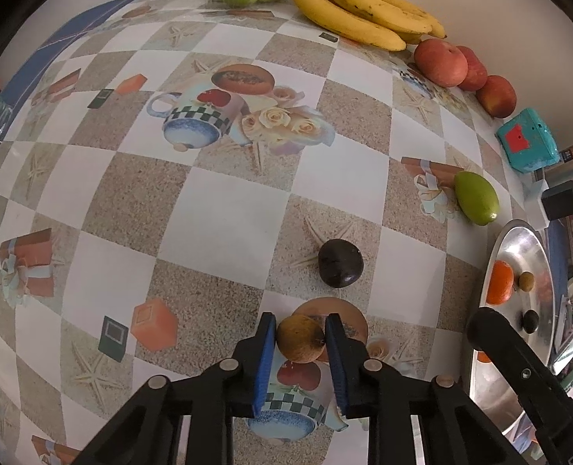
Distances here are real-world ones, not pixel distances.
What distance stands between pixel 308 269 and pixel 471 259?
15.4 cm

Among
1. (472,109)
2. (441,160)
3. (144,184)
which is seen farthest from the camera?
(472,109)

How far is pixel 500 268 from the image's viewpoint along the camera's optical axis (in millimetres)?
136

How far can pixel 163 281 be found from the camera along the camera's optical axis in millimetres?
122

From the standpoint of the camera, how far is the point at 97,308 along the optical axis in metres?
0.108

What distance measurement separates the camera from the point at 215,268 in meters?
0.129

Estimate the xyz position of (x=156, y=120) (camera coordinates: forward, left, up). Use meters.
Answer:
(0.146, 0.096, 0.086)

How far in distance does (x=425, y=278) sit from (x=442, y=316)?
35 millimetres

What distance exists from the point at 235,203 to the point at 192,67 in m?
0.141

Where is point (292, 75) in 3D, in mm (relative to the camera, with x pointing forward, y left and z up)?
(175, -4, 136)

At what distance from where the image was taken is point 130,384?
3.95 inches

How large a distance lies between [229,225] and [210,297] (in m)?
0.042

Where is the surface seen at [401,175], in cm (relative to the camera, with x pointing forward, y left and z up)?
(16.9, -8.9, 4.6)

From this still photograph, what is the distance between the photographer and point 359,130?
0.172 meters

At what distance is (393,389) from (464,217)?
185 mm

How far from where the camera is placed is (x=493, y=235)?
0.595 feet

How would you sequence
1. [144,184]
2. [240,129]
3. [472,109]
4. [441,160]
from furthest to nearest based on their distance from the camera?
[472,109] → [441,160] → [240,129] → [144,184]

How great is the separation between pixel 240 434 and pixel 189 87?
249mm

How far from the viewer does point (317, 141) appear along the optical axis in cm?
16.2

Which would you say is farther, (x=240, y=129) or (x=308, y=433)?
(x=240, y=129)

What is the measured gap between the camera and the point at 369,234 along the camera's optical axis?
152 millimetres

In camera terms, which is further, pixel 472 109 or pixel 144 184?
pixel 472 109

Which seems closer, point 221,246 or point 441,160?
point 221,246
